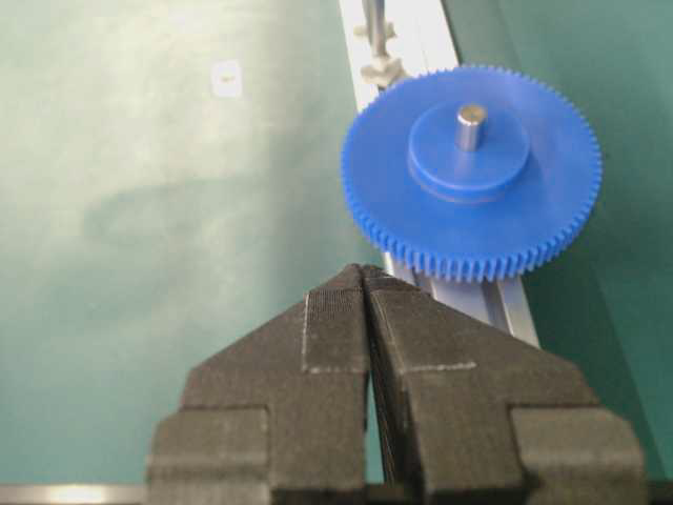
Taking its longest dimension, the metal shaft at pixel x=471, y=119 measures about 2.2 cm.
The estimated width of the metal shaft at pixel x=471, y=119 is 1.1 cm.
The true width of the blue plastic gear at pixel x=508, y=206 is 12.2 cm.
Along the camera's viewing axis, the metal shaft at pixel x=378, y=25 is 39.3 cm out.
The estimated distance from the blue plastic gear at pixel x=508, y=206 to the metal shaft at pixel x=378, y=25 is 14.6 cm.
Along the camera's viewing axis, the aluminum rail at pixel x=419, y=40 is 42.9 cm out.
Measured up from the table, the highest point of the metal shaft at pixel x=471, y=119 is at 8.6 cm.
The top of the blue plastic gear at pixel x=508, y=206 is 6.7 cm above the table.
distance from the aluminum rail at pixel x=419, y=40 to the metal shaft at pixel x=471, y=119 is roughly 14.3 cm
